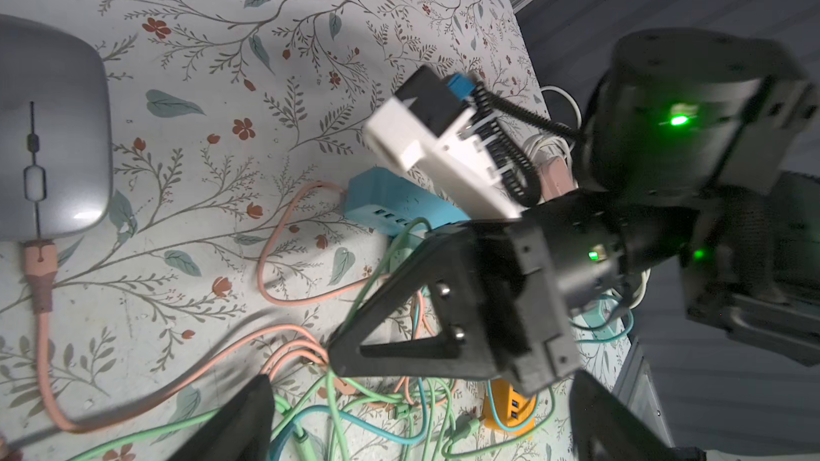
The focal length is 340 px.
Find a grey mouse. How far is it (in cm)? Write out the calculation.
Pixel: (25, 126)
Edges: (26, 20), (26, 242)
Size in pixels = 242 - 20 = 222 px
Real size ≈ 11.1 cm
Distance = focal length * real size / size in pixels = 340 * 11.1 / 222 = 17.0 cm
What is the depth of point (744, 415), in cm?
61.1
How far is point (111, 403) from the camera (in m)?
0.173
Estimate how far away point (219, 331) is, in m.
0.213
